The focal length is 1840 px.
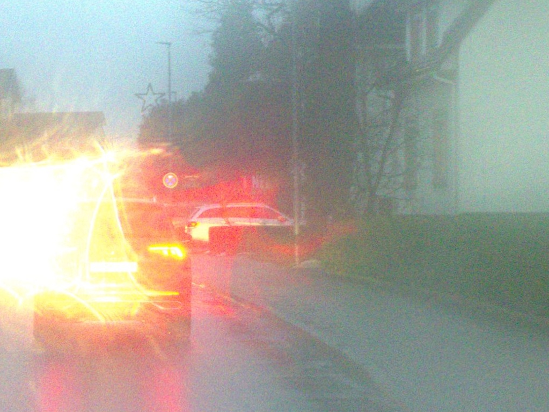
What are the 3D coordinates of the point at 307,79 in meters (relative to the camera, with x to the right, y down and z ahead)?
(0.77, -2.98, 43.59)

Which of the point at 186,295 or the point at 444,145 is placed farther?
the point at 444,145

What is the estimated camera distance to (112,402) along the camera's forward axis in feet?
65.3

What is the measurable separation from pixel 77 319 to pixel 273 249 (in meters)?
28.2

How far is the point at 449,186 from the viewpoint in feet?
148

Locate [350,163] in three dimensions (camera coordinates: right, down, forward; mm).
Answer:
(1814, -1008, 44167)

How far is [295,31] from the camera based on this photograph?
43.8 metres

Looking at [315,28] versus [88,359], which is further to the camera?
[315,28]

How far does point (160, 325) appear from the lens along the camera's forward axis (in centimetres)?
1991

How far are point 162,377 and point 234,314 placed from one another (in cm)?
104

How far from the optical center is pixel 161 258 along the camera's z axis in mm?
19986

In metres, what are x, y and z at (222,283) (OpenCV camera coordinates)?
(-0.57, 0.83, 20.01)

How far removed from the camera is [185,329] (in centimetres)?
1994

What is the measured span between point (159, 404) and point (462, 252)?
7.20m

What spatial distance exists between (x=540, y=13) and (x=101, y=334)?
80.9ft

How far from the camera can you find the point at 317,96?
140ft

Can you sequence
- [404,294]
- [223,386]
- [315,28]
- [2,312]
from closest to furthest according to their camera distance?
[223,386] → [2,312] → [404,294] → [315,28]

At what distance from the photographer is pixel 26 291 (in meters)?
19.7

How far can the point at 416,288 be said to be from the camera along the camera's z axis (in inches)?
1158

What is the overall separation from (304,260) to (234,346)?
23076 mm

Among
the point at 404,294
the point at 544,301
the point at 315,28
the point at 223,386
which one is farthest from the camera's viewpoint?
the point at 315,28

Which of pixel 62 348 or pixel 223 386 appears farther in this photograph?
pixel 62 348

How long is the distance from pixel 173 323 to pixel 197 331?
28cm
